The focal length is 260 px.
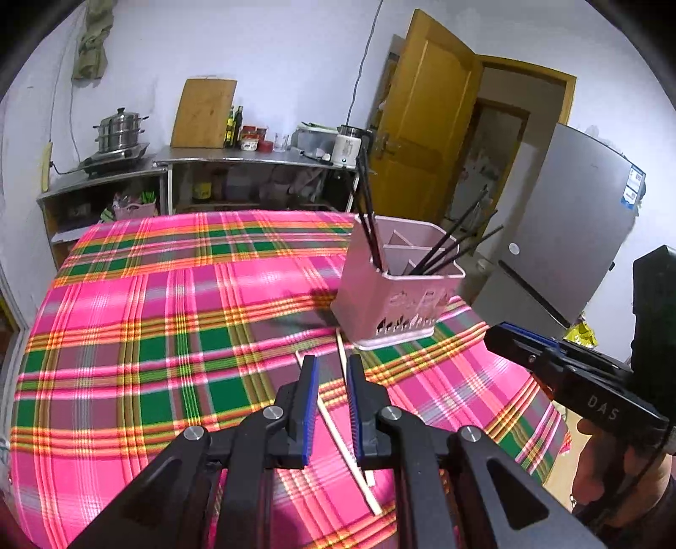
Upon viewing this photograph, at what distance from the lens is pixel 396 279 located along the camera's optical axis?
10.55 inches

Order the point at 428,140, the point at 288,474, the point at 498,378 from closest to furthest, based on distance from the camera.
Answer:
the point at 288,474 → the point at 498,378 → the point at 428,140

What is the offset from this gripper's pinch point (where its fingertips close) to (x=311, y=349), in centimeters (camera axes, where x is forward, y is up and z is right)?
(17.5, -3.0, -2.8)

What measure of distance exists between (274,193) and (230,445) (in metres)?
1.65

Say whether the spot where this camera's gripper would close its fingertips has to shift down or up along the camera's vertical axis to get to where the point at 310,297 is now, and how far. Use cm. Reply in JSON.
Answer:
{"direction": "up", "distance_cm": 3.2}

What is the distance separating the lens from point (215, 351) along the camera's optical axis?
10.50 inches

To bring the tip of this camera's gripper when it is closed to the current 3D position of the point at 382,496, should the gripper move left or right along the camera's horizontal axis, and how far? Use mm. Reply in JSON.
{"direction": "right", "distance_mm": 44}

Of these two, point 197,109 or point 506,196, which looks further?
point 506,196

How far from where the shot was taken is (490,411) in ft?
0.93

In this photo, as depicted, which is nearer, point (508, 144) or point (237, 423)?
point (237, 423)

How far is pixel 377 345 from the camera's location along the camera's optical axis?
0.33 m

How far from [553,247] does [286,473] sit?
1.22 meters

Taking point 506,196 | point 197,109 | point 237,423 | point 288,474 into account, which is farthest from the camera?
point 506,196

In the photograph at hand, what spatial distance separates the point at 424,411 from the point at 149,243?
52.5cm

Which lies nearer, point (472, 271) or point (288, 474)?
point (288, 474)

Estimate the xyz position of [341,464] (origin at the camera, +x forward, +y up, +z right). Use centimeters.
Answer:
(20.3, -15.6, 0.6)

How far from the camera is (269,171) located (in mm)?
1457

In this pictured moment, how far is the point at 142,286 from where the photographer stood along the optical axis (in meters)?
0.31

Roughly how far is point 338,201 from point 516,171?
88.12 inches

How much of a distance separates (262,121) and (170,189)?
0.76 m

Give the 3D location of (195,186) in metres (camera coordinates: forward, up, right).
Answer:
(1.250, 0.628, -0.804)

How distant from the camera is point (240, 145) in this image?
4.139 feet

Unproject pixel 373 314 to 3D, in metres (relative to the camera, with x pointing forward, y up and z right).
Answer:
(0.301, -0.023, 0.045)

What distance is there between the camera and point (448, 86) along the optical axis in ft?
4.08

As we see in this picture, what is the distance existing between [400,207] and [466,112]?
1004 millimetres

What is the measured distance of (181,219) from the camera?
494 mm

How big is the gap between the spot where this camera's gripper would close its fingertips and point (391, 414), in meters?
0.06
